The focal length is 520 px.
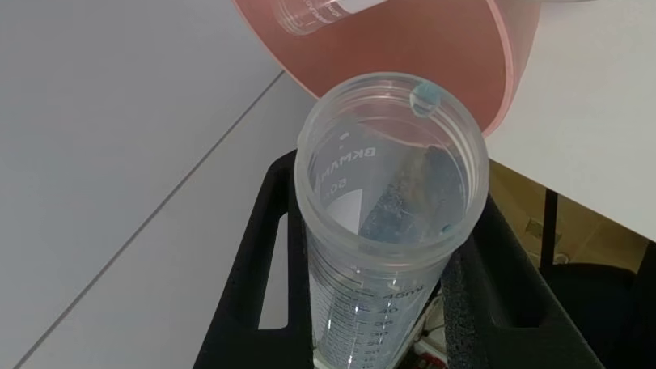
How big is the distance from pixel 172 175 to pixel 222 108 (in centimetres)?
6.2

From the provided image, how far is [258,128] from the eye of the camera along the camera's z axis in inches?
17.37

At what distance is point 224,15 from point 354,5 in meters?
0.14

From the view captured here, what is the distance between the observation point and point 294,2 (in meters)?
0.25

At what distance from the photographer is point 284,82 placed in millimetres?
444

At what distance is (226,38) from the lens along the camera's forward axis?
35.9cm

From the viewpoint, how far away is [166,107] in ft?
1.13

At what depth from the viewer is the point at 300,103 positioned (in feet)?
1.59

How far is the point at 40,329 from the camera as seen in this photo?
34.2 cm

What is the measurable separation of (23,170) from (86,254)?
8.7cm

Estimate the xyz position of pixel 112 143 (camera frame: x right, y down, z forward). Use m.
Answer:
(-0.133, -0.025, 0.321)

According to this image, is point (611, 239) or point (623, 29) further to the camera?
point (611, 239)

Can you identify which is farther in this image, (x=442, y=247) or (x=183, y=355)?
(x=183, y=355)

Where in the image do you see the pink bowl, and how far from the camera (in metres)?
(429, 52), 0.267 metres

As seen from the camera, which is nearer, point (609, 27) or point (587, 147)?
point (609, 27)

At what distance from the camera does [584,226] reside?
1.60m

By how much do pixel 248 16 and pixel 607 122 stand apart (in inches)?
7.63

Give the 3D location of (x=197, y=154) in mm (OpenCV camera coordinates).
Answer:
(-98, -23, 392)
